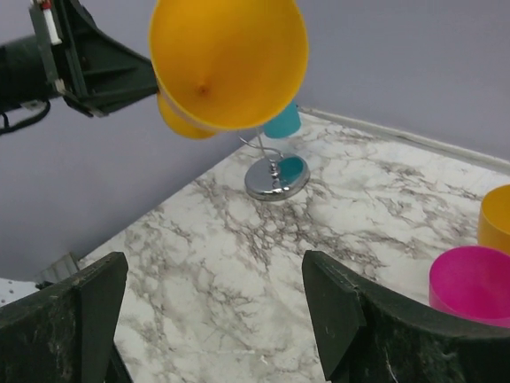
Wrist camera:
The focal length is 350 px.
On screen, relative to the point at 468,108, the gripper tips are lower.
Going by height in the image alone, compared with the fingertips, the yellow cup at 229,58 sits higher.
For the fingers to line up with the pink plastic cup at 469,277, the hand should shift 26 centimetres to the right.
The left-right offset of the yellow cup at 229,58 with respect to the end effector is 1 centimetre to the right.
